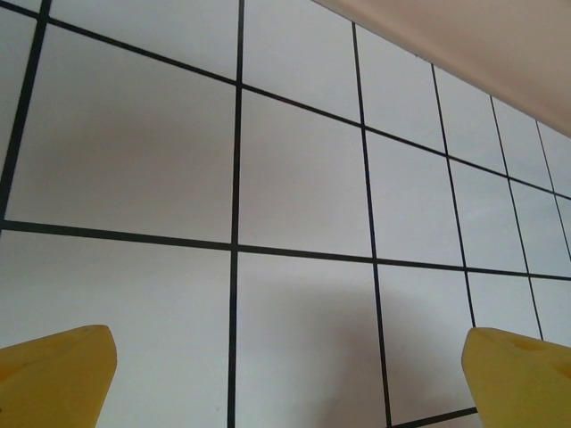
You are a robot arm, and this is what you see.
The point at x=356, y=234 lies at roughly 23.1 cm from the camera.
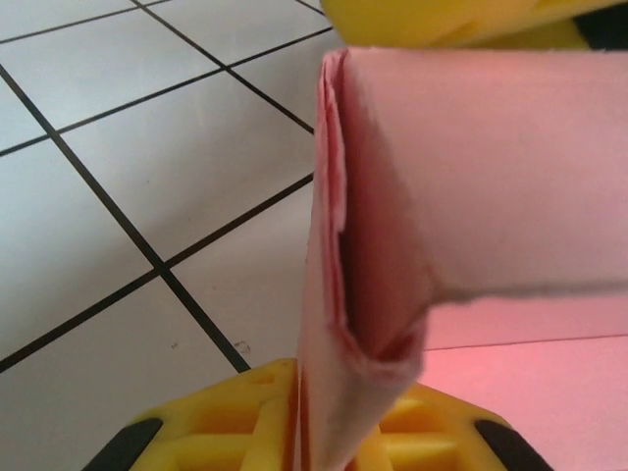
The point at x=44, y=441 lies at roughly 10.8 cm from the camera.
